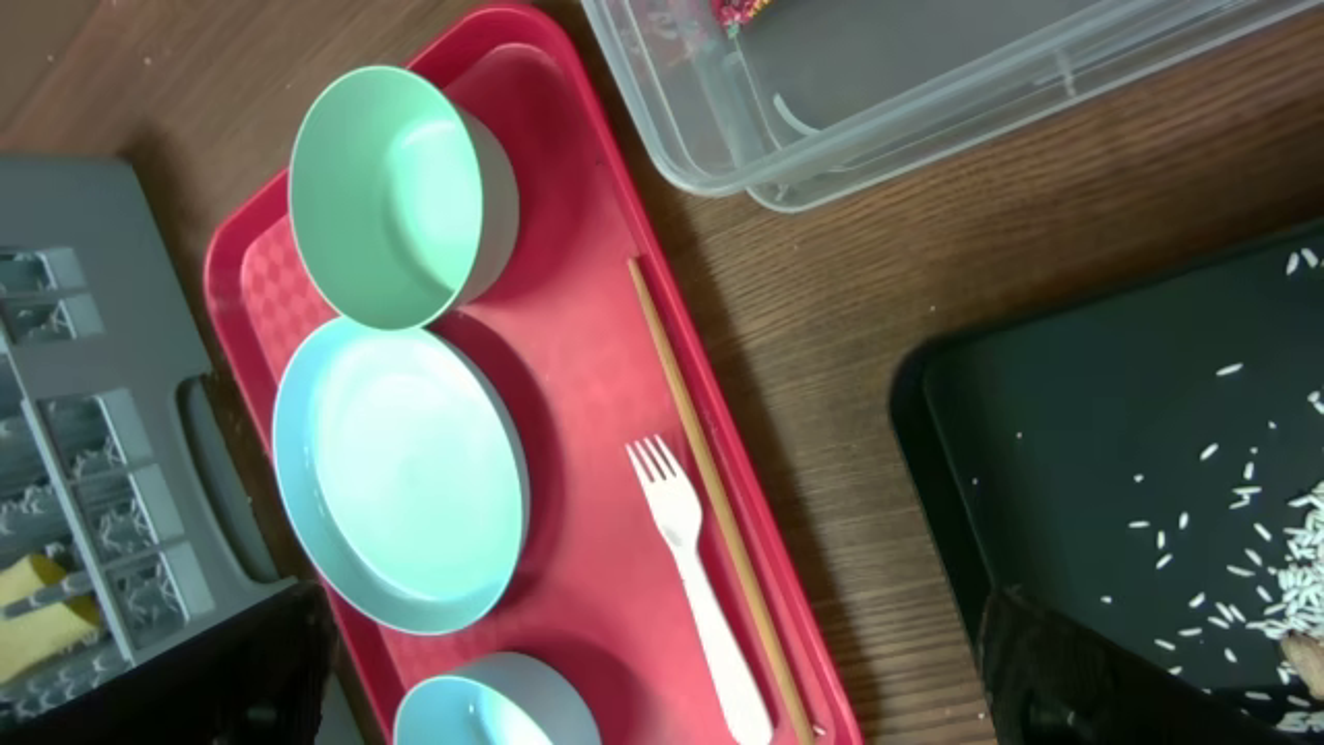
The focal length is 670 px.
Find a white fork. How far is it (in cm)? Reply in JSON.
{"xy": [669, 489], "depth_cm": 31.3}
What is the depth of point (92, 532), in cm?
37.9
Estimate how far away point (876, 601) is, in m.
0.29
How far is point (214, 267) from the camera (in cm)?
41.8
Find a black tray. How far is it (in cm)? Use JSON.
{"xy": [1060, 402], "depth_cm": 24.6}
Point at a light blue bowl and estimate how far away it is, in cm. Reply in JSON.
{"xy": [530, 702], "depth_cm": 33.6}
